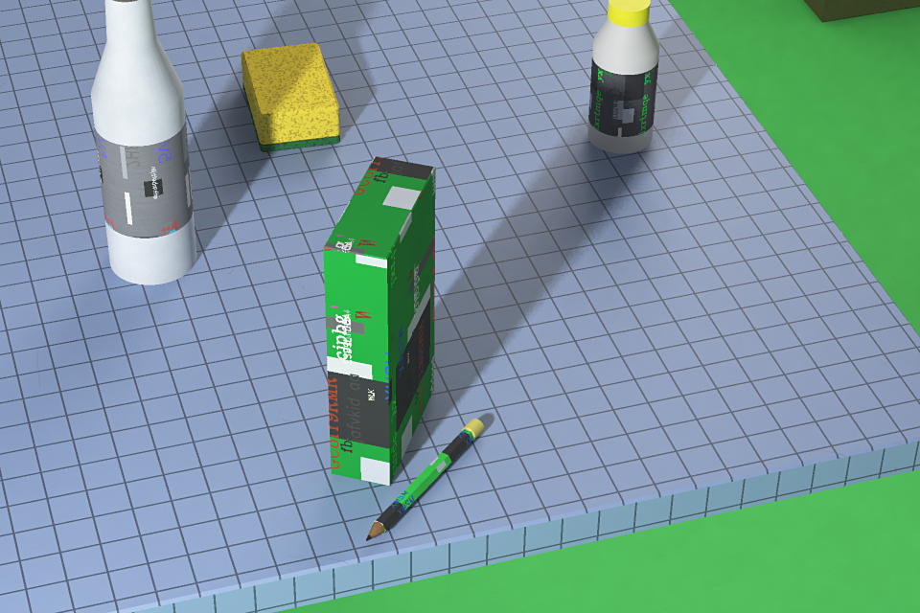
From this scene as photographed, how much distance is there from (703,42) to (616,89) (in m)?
1.617

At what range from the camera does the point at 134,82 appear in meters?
1.385

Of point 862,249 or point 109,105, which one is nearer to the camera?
point 109,105

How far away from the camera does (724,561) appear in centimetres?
233.9

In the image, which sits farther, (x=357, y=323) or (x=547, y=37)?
(x=547, y=37)

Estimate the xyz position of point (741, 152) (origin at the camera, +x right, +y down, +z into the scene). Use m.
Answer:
(0.209, -0.114, 1.610)

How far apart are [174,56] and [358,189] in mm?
482

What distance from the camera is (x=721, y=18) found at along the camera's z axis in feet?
10.521

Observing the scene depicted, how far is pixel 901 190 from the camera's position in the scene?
2875 mm

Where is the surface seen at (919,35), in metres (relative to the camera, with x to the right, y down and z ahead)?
(0.673, -0.397, 3.176)

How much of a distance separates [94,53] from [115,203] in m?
0.300

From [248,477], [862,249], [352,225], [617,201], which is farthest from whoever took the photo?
[862,249]

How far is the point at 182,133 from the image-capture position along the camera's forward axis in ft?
4.678

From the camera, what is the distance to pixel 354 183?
5.163 feet

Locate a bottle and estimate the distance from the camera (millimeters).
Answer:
[624,79], 1565 millimeters

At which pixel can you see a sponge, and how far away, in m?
(290, 97), 1.600 m

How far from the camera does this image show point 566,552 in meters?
2.347

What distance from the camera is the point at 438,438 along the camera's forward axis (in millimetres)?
1362

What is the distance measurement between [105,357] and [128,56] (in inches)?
7.80
